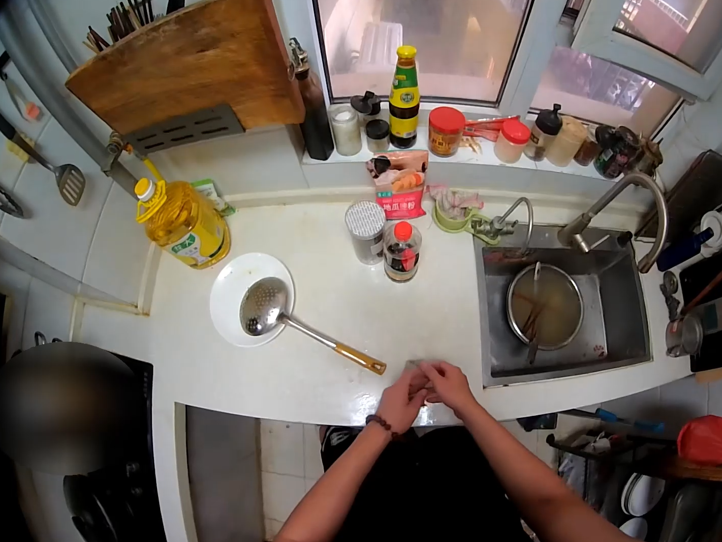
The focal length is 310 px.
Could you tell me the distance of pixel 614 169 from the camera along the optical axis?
606 mm

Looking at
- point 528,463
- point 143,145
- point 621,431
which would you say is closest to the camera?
point 528,463

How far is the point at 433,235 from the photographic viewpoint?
0.806 meters

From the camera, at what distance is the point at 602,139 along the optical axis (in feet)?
1.782

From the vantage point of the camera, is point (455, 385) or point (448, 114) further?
point (448, 114)

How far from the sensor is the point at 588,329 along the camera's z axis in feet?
2.771

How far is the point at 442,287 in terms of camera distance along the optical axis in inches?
30.02

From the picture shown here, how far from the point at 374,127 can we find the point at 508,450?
0.700 metres

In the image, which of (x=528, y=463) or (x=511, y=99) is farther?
(x=511, y=99)

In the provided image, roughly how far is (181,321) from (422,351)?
66.4 cm

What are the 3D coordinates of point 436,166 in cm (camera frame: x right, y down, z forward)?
(18.1, -25.7, 71.8)

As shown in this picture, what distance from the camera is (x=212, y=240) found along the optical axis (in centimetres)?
74.0

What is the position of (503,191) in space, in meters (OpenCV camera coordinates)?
(0.368, -0.211, 0.735)

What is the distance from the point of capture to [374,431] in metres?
0.460

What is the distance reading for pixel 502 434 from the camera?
0.412m

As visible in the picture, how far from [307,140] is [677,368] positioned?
1.282 m

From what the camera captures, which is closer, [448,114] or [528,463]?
[528,463]

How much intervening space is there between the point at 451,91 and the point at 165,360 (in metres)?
1.200

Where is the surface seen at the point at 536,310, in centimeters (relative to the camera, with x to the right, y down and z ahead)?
(52.9, 12.1, 83.4)

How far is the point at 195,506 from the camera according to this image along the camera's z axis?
69.8 centimetres

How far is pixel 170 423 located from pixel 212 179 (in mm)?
718

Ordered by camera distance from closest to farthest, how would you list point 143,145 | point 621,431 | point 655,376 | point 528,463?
1. point 528,463
2. point 143,145
3. point 655,376
4. point 621,431

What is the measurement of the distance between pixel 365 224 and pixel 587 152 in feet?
2.051
